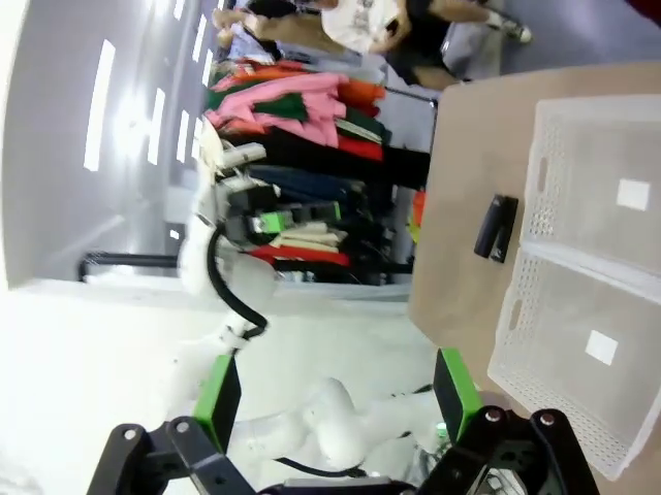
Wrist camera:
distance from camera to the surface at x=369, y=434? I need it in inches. About 31.0 inches from the camera.
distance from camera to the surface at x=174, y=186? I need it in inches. About 196.3 inches from the camera.
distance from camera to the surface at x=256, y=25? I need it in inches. About 85.9 inches from the camera.
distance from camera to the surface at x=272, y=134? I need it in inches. About 64.6 inches from the camera.
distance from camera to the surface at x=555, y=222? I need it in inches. About 19.6 inches from the camera.
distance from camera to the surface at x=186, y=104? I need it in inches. About 187.3 inches from the camera.
